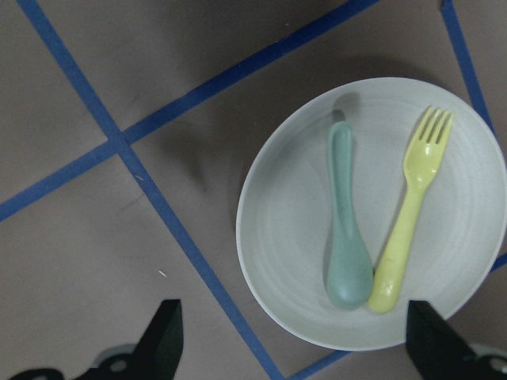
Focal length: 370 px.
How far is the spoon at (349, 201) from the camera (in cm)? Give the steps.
True size ≈ 14.1 cm
Endpoints: (349, 123), (349, 309)
Apparent size = 309 − 123 = 186 px
Distance from the camera = focal length × true size / apparent size = 370 × 14.1 / 186 = 28.0 cm
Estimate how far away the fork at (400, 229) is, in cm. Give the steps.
True size ≈ 15.8 cm
Endpoints: (375, 310), (438, 108)
Apparent size = √((438 − 375)² + (310 − 108)²) = 212 px
Distance from the camera = focal length × true size / apparent size = 370 × 15.8 / 212 = 27.6 cm
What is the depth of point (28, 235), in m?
0.272
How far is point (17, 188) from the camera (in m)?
0.262
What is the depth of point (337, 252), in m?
0.279
